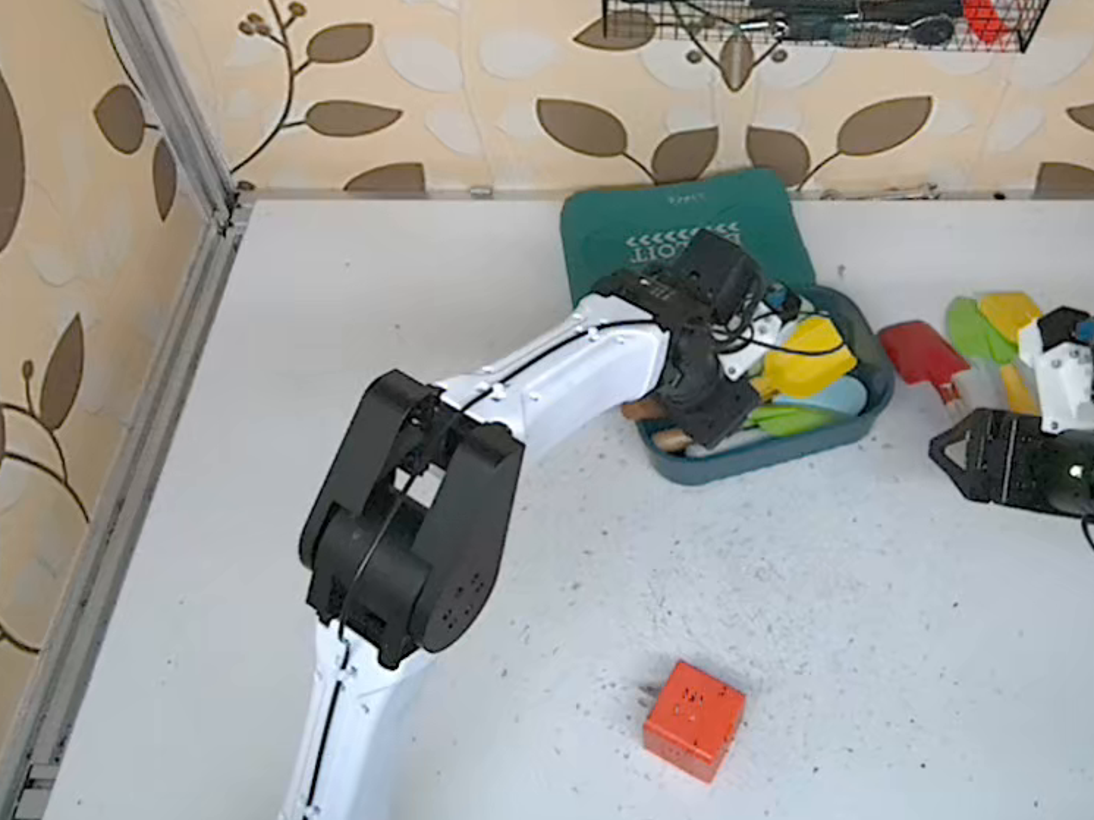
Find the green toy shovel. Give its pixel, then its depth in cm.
(964, 314), 112.1 cm
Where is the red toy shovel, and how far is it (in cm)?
(915, 346), 109.5 cm
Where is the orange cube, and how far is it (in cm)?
(694, 723), 80.9 cm
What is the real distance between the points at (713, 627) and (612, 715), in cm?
11.2
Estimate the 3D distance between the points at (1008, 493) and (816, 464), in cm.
28.6
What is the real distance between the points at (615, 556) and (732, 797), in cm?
22.1
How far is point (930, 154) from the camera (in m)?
1.22
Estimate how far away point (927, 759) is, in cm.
84.7
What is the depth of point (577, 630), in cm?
91.7
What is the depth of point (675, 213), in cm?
115.8
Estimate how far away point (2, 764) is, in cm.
89.2
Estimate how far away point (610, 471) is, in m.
1.01
